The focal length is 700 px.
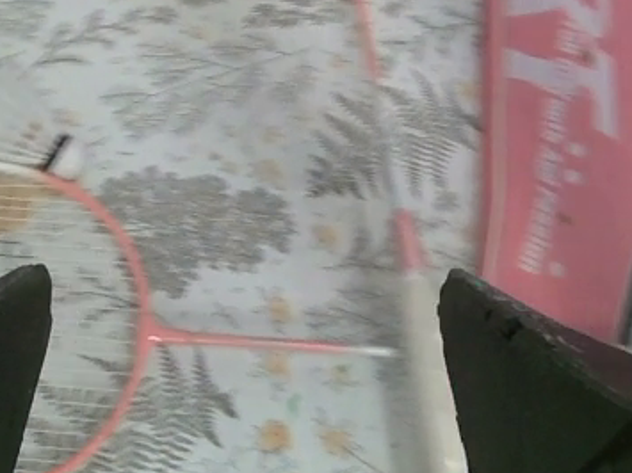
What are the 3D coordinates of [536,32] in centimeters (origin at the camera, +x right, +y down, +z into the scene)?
(17.8, -16.5, 57.0)

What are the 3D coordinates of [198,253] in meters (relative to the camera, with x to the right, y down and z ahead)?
(-0.076, 0.011, 0.445)

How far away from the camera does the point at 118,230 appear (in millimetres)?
429

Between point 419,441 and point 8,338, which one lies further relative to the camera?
point 419,441

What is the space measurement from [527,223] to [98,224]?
0.966ft

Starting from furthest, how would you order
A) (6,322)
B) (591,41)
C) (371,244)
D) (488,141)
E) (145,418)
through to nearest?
(591,41) > (488,141) > (371,244) > (145,418) > (6,322)

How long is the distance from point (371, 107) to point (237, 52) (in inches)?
4.25

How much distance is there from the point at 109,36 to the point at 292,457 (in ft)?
1.01

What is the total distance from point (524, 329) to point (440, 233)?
399 mm

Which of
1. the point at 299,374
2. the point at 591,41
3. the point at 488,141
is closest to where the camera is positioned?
the point at 299,374

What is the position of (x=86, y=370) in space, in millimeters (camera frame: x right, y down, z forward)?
(-135, 79, 400)

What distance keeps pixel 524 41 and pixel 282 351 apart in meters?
0.32

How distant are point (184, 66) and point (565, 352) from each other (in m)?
0.43

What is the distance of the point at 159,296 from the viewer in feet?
1.41

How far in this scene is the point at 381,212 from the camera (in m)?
0.50

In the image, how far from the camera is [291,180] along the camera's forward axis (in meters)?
0.48

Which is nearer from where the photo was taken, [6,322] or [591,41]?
[6,322]

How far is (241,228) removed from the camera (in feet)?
1.51

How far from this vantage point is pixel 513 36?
1.851 feet

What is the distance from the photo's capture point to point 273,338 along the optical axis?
0.44 m

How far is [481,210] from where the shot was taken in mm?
517

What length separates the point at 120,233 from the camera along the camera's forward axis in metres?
0.43

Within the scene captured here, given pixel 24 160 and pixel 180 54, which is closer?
pixel 24 160
